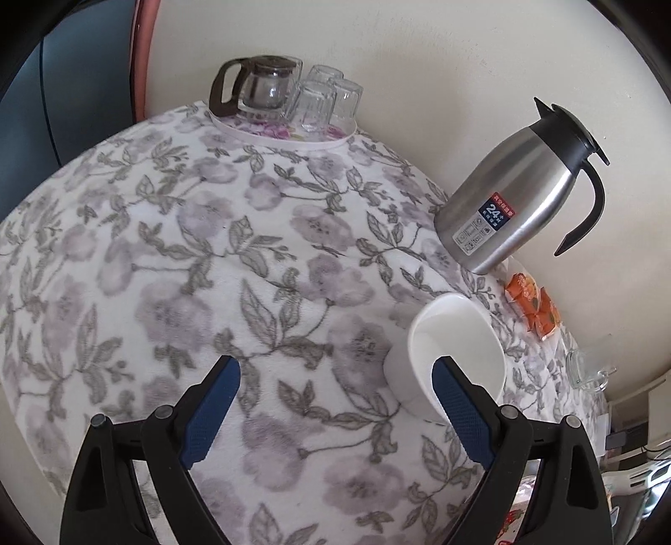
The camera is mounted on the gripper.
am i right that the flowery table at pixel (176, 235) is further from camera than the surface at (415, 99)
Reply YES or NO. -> NO
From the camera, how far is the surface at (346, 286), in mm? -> 248
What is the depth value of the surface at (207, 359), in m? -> 0.18
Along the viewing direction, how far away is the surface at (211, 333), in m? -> 0.19
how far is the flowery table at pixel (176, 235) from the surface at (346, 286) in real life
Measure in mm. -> 177
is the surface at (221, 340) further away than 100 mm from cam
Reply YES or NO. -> YES
